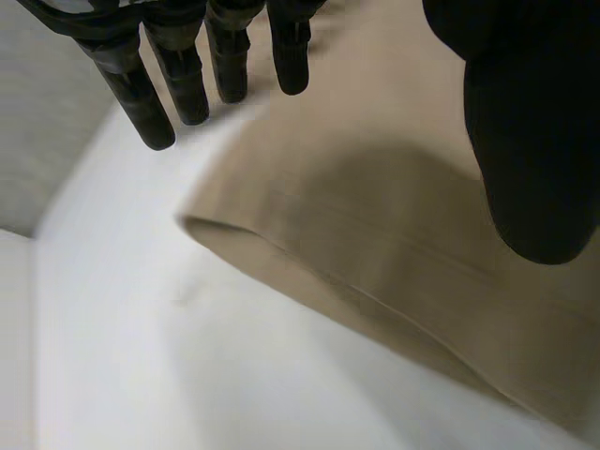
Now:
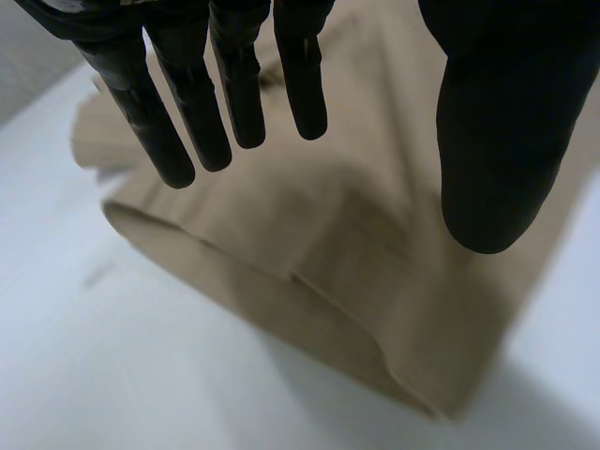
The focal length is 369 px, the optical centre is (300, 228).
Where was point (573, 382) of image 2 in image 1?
out of view
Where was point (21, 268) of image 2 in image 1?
[125, 295]
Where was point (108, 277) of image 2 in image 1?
[200, 293]
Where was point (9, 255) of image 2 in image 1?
[113, 285]
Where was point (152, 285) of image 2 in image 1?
[241, 295]
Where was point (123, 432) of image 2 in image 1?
[248, 429]
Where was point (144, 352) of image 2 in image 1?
[249, 357]
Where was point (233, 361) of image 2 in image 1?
[331, 356]
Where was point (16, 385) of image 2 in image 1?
[150, 397]
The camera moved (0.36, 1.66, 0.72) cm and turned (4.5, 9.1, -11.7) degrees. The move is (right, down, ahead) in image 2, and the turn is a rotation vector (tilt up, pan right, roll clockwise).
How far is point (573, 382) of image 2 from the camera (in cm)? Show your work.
Match in image 1: out of view, so can't triangulate
Estimated depth ≈ 15.8 cm
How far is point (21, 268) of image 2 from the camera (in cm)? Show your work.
Match in image 1: (125, 295)
Lens distortion: small
With the camera's turn undone = (125, 295) rotated by (-4.5, -9.1, 11.7) degrees = (29, 286)
Shift in y = 286 − 268 = 18 px
Pixels from centre = 286 − 228 = 58 px
Depth = (focal length × move down − pixels from centre × move ahead) ÷ shift = (369 × 1.66 − 58 × 0.72) ÷ 18 = (612.54 − 41.76) ÷ 18 = 570.78 ÷ 18 = 31.7 cm
